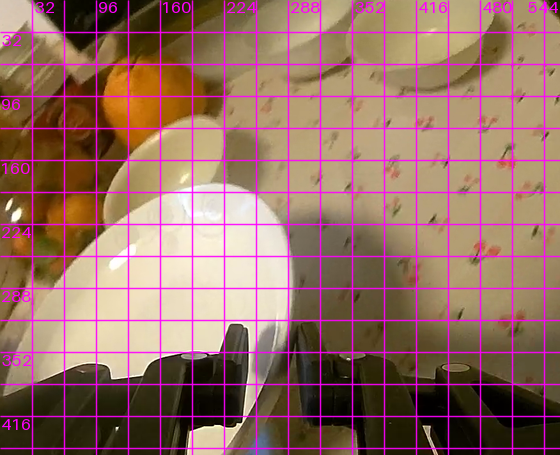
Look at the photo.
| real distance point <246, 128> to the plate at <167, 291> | 237 mm |
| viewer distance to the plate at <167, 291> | 204 mm |
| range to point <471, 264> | 239 mm |
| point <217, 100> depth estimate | 464 mm |
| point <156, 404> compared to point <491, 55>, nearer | point <156, 404> |
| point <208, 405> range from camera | 94 mm |
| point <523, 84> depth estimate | 286 mm |
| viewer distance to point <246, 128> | 411 mm |
